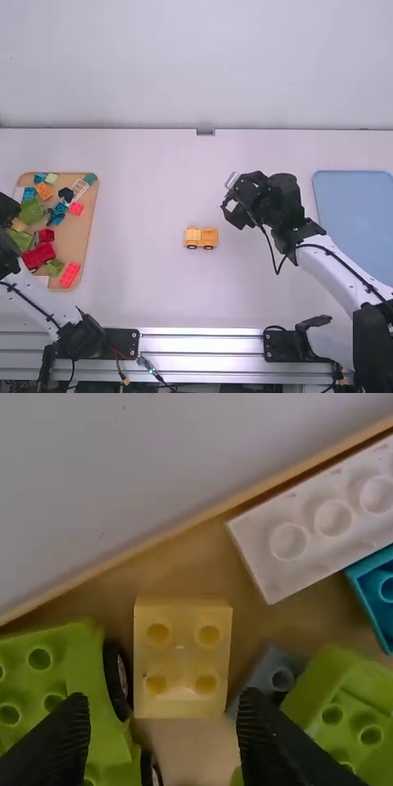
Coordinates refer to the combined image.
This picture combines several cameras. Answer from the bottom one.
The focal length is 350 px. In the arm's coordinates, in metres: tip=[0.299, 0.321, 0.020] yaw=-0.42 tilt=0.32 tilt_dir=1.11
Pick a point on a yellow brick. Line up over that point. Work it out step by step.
Yellow brick: pixel (182, 666)
Where the gripper would land: (164, 672)
Gap right in the image ≈ 0.005 m
Gap up in the image ≈ 0.002 m
Image right, in the arm's axes = (cos(yaw), sin(yaw)) = (cos(-0.42), sin(-0.42)) = (0.913, -0.408)
Image up, in the arm's axes = (-sin(yaw), cos(yaw)) = (0.408, 0.913)
Move = gap right · image right + gap up · image up = 0.005 · (0.913, -0.408) + 0.002 · (0.408, 0.913) = (0.005, 0.000) m
New position = tip + move = (0.299, 0.321) + (0.005, 0.000) = (0.304, 0.321) m
Length of the move = √(0.005² + 0.000²) = 0.005 m
Lined up before moving (within 0.02 m)? 0.005 < 0.02, so yes
